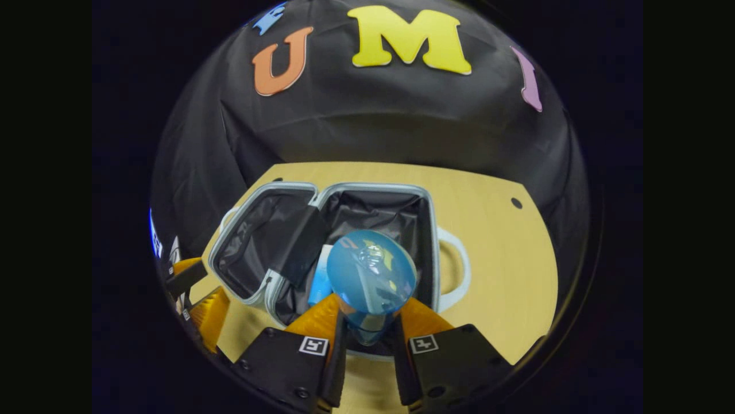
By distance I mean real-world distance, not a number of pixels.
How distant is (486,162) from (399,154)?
0.336 m

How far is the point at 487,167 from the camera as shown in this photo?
22.92 inches

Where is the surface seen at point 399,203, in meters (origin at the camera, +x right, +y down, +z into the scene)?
(0.072, -0.050, 0.387)

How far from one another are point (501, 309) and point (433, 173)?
480 mm

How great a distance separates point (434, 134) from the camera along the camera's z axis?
0.545 m

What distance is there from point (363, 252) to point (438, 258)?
0.212 meters

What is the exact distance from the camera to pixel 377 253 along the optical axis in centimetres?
8.3

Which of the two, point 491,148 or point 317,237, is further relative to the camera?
point 491,148

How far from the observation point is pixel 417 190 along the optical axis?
1.179 feet

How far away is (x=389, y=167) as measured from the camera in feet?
1.961

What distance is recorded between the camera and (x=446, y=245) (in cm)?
36.4

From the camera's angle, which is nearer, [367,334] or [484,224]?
[367,334]

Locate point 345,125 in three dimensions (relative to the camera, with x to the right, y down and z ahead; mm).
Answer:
(-66, -390, 575)

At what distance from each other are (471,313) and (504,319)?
0.081 meters

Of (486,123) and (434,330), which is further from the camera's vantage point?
(486,123)

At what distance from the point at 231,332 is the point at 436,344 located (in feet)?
1.327

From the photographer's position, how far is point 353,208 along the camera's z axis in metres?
0.412

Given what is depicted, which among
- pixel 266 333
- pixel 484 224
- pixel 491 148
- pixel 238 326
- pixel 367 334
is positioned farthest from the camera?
pixel 491 148

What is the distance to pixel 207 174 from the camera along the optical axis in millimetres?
612

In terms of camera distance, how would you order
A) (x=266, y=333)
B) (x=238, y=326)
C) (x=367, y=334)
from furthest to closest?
(x=238, y=326) → (x=367, y=334) → (x=266, y=333)

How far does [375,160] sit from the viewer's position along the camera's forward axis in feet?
2.247

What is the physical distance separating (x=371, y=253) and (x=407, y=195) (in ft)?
1.019

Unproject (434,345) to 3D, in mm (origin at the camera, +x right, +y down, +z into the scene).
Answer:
(31, 60, 62)
